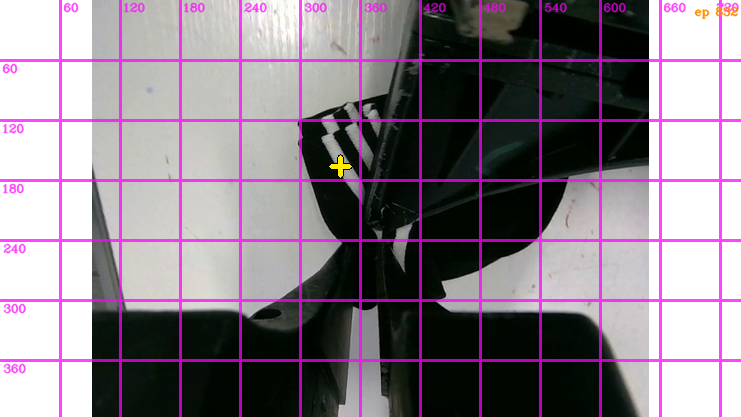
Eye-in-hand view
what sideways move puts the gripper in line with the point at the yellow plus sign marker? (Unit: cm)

0.9 cm left.

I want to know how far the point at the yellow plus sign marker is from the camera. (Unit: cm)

13.3 cm.

